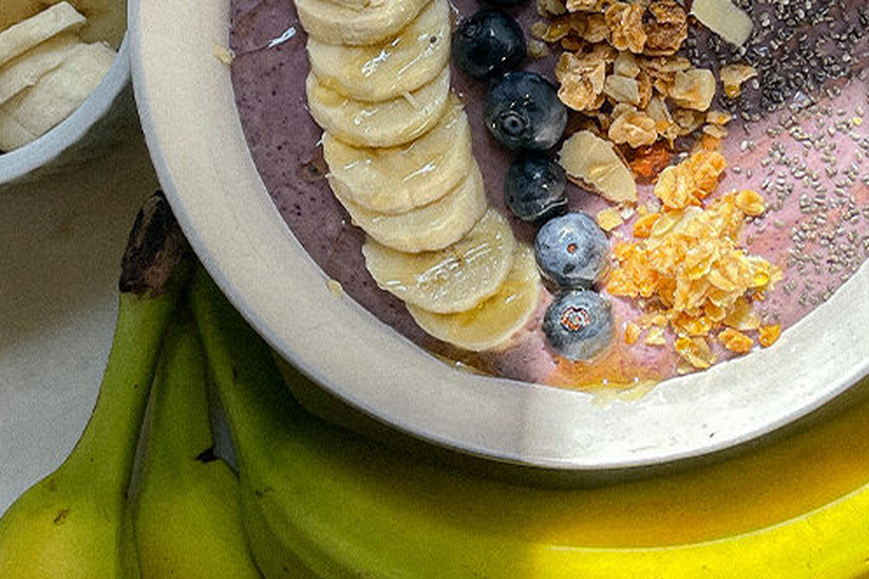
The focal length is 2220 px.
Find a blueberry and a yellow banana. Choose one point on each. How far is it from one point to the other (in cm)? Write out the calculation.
Blueberry: at (525, 112), depth ≈ 43.0 cm
Yellow banana: at (653, 539), depth ≈ 43.1 cm
Offset in the image plane ≈ 8.7 cm
Depth offset = 43.1 - 43.0 = 0.1 cm
Total distance = sqrt(offset in the image plane^2 + depth offset^2) = sqrt(8.7^2 + 0.1^2) = 8.7 cm
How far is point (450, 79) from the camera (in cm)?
44.3
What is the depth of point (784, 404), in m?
0.430
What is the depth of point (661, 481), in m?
0.443
